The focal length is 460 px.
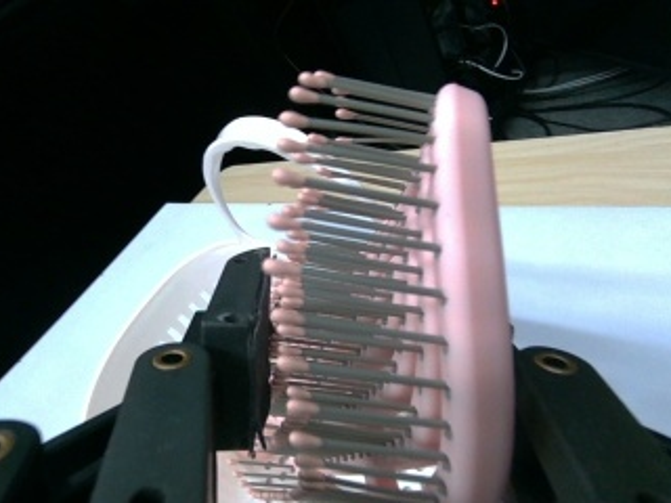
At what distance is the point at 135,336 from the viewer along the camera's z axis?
0.647ft

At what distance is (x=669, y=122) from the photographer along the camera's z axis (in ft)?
3.736

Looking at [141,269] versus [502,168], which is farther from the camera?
[141,269]

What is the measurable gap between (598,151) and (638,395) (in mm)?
180

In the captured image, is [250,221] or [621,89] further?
[621,89]

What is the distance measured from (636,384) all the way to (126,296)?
41.0 centimetres

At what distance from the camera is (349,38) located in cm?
115.5

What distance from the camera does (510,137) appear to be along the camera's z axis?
135.5 centimetres

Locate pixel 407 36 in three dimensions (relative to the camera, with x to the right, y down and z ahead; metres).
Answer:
(0.170, -0.515, 1.108)

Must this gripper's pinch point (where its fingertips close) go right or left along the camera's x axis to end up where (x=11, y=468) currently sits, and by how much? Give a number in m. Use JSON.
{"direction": "left", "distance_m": 0.035}

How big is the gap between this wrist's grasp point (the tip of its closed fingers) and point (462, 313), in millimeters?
53

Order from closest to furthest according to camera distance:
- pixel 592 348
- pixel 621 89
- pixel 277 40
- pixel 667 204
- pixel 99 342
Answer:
pixel 592 348
pixel 667 204
pixel 99 342
pixel 277 40
pixel 621 89

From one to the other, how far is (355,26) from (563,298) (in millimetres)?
1067

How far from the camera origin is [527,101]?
1443 millimetres

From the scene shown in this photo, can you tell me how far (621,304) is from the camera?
0.709ft

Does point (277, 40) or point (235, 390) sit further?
point (277, 40)

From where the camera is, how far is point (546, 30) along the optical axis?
4.619ft

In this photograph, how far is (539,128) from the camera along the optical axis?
1330 millimetres

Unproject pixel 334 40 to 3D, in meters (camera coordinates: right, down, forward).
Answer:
(-0.005, -0.540, 1.168)

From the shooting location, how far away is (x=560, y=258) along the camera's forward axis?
0.812 feet

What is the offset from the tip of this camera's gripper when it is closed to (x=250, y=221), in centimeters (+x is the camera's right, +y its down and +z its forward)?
(-7.8, -3.5, 31.2)

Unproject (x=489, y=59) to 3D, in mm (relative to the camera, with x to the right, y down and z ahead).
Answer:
(420, -529, 1296)

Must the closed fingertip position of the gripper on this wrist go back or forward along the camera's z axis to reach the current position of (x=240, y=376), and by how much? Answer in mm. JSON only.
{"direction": "back", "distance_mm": 38}

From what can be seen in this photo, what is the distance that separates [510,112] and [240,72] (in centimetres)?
79.3

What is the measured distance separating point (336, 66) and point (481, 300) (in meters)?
1.260

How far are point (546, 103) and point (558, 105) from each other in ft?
0.141

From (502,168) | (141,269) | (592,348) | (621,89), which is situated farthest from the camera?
(621,89)
